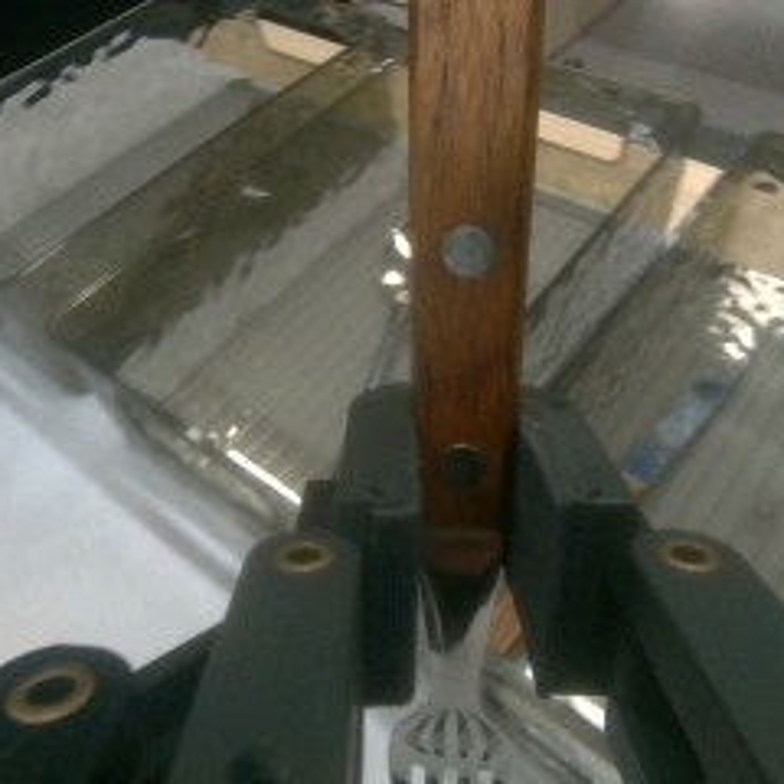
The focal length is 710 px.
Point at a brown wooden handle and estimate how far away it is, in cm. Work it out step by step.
Pixel: (475, 37)
Endpoints: (412, 285), (523, 288)
Size in the image = sqrt((523 - 412)^2 + (288 - 285)^2) = 111 px
True size: about 1.3 cm
Distance from the camera = focal length * true size / size in the image = 710 * 1.3 / 111 = 8.3 cm
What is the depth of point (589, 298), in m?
0.295
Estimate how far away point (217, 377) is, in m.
0.345
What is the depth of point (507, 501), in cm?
9.3
